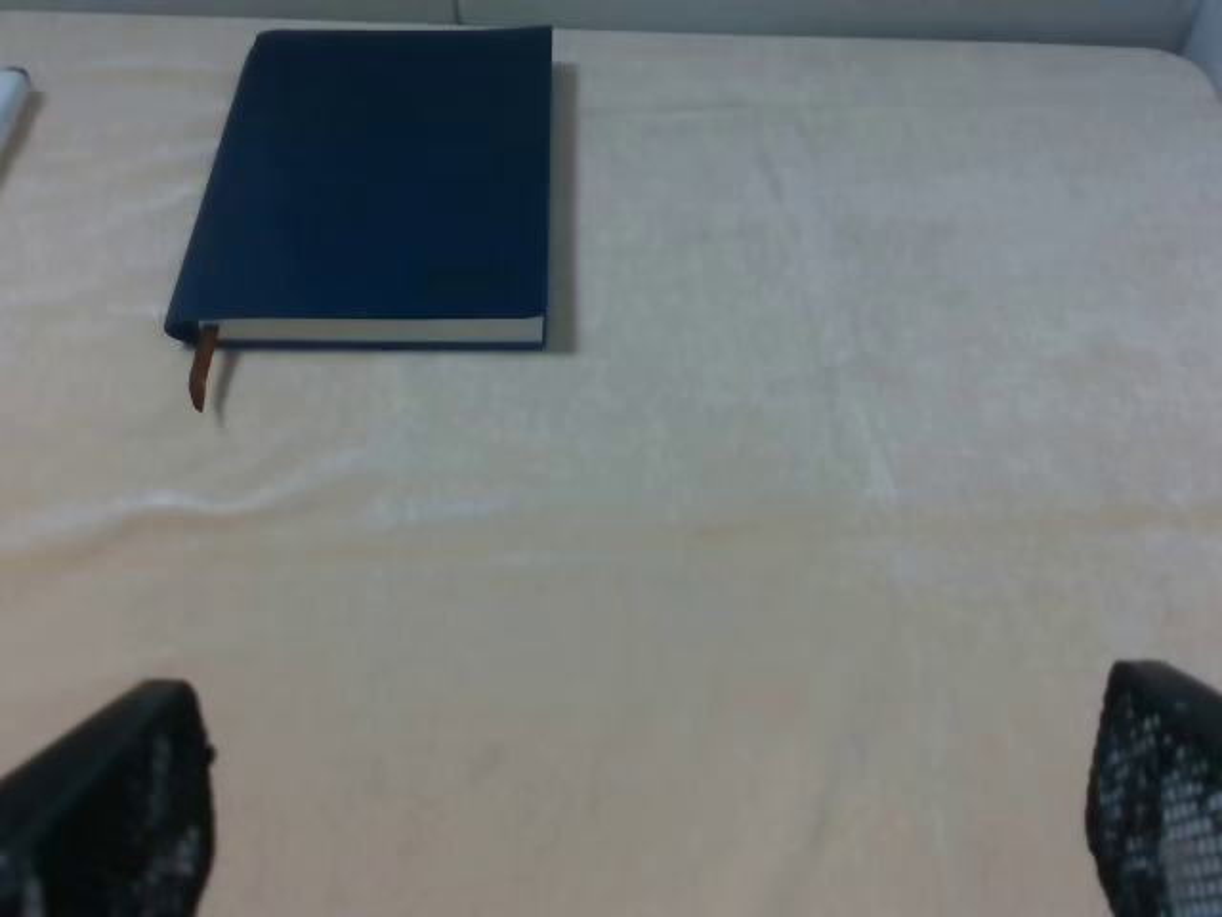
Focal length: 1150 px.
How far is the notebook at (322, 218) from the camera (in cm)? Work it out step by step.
Physical size ≈ 15.6 cm
Edge pixels: (197, 218), (548, 218)
Size in pixels = 548 − 197 = 351 px
Depth = focal length × physical size / size in pixels = 1150 × 15.6 / 351 = 51.1 cm
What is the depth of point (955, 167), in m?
0.578
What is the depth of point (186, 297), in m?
0.484
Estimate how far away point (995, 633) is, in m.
0.413
